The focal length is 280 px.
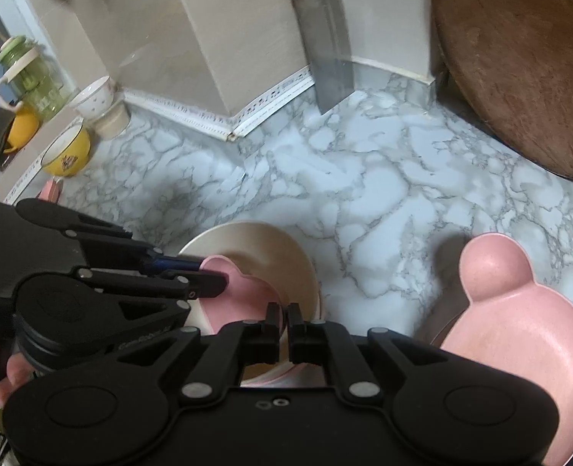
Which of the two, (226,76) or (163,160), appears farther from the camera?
(163,160)

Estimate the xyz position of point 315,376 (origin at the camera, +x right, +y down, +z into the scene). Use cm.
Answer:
(2.4, 11.9, 21.5)

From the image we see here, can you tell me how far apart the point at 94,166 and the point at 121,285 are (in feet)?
1.709

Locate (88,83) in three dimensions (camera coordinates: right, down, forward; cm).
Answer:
(-47.3, -36.6, 48.7)

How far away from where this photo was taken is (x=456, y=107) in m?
0.374

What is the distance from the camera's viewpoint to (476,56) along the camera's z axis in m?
0.242

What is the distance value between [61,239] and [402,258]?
0.916ft

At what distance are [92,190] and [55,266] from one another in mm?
441

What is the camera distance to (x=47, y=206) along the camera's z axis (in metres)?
0.134

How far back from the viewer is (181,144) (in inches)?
17.31

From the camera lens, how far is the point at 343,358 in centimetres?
7.1

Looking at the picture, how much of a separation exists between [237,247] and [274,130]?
21.5 centimetres

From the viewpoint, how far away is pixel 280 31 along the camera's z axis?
11.52 inches

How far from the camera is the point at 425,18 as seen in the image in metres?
0.258

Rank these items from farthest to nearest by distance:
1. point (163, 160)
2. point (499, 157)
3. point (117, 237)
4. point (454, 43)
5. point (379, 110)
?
point (163, 160) > point (379, 110) > point (499, 157) > point (454, 43) > point (117, 237)

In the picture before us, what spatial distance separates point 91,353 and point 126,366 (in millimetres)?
34

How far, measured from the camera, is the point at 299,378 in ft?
0.700

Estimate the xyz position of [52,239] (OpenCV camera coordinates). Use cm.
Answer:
(-12.2, 0.2, 11.2)

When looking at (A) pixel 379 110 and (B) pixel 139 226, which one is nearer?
(B) pixel 139 226

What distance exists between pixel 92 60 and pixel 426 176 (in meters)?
0.730

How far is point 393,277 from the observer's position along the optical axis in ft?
0.846

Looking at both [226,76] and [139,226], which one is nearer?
[226,76]

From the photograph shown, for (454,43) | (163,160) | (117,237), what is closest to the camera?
(117,237)
